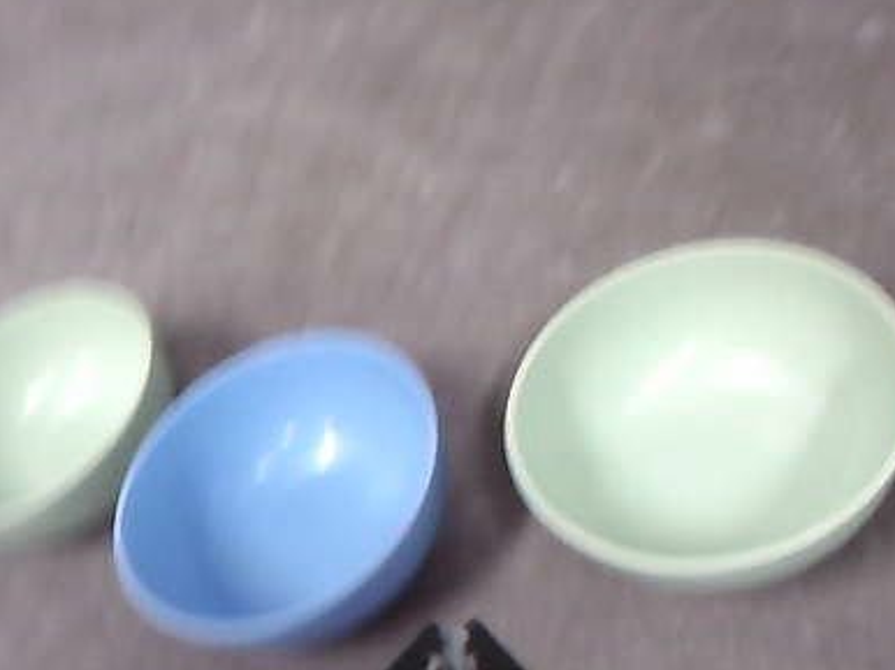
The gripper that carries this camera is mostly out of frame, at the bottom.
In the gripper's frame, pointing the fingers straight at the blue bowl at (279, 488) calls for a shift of 76 mm to the left and 111 mm down.
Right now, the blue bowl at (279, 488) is 336 mm from the gripper tips.
